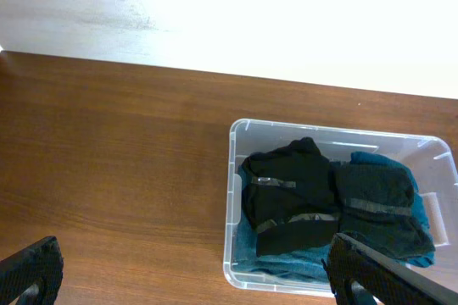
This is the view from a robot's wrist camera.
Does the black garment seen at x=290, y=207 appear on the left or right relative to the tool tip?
Right, I think.
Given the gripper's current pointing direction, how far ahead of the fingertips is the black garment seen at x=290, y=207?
Estimated 11.5 inches.
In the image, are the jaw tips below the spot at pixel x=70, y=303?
No.
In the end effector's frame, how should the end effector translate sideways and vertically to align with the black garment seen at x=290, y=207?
It's 5.9 inches right and 8.0 inches down in the gripper's frame.
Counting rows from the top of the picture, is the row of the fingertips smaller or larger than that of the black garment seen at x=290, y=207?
The row number is larger for the fingertips.
